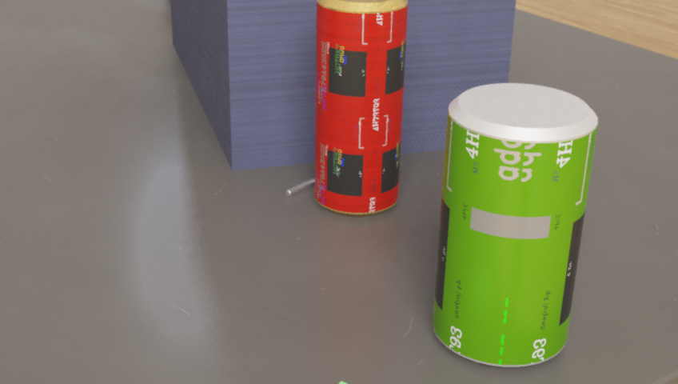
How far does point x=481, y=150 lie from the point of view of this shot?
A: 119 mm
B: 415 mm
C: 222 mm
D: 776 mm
B

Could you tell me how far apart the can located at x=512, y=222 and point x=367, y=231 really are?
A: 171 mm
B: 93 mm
A

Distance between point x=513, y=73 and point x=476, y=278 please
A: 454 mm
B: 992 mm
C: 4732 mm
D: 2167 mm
A

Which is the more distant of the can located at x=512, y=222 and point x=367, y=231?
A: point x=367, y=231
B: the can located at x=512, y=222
A

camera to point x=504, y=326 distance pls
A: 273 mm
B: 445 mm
B

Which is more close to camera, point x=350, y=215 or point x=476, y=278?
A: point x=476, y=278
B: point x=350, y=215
A

